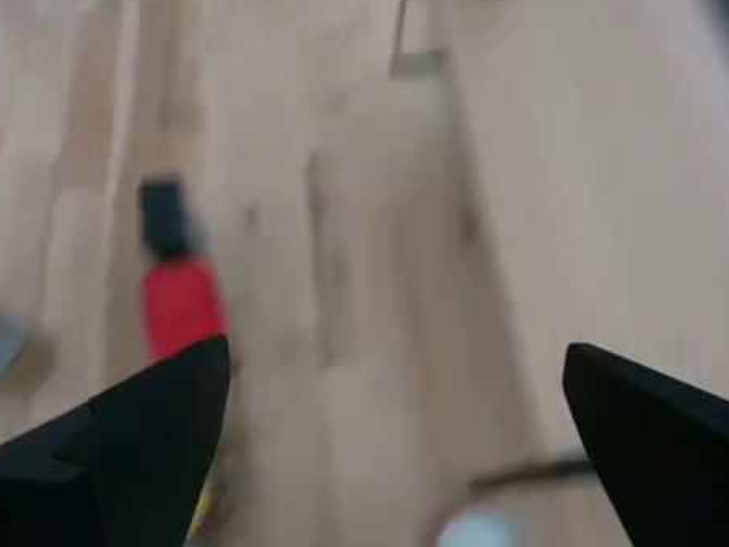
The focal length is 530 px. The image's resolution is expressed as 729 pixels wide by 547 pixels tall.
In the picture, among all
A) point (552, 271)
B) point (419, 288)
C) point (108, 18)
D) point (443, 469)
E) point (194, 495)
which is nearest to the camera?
point (194, 495)

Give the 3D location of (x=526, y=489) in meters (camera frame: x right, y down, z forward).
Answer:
(0.118, 0.157, 0.386)

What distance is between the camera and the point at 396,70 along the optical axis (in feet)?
1.750

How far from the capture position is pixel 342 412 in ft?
1.313

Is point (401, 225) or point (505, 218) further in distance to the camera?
point (401, 225)

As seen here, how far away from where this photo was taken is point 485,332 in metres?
0.431

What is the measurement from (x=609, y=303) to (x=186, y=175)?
0.364 metres

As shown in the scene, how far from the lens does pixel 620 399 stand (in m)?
0.089

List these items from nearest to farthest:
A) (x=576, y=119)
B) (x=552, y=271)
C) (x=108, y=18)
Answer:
(x=552, y=271)
(x=576, y=119)
(x=108, y=18)

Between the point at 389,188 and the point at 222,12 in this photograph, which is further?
the point at 222,12

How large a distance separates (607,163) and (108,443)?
0.329 metres

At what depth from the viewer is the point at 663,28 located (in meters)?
0.372

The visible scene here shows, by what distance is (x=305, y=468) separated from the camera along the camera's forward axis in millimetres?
384

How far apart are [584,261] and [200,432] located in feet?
0.850

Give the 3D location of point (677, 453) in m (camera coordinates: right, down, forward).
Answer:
(0.045, 0.026, 0.077)

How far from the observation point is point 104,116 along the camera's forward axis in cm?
49.4

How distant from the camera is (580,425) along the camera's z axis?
102mm

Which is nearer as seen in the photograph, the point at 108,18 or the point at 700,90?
the point at 700,90

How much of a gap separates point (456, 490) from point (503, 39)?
12.54 inches

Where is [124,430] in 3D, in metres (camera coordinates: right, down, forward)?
(-0.031, 0.020, 0.066)

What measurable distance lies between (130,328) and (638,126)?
0.395 meters

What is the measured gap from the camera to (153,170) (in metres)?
0.474

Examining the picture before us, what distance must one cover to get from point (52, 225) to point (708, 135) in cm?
50.3
